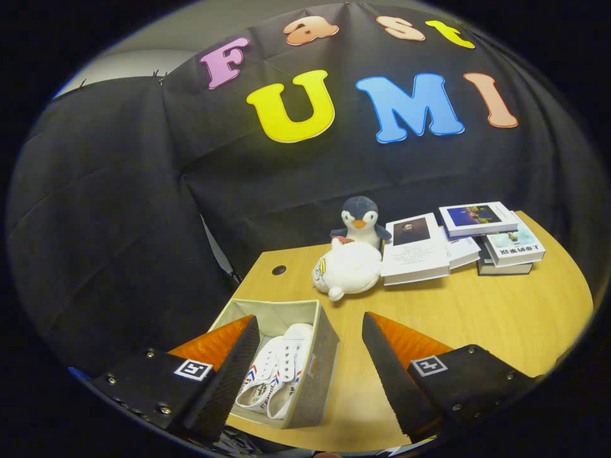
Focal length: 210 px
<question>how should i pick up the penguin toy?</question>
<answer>squeeze its soft body gently</answer>
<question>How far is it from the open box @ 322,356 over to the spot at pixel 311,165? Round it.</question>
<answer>28 inches</answer>
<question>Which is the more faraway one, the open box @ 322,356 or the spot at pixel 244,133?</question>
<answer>The spot at pixel 244,133</answer>
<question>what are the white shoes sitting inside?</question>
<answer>box</answer>
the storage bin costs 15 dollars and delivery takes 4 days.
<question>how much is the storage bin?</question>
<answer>the storage bin costs 15 dollars.</answer>
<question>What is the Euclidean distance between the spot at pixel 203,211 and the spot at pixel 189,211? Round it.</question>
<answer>4 inches</answer>
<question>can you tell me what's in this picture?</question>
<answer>a two-jawed gripper reaches over a wooden table with shoes in a box, plush toys and some books, in front of a black cloth with colorful letters on it.</answer>
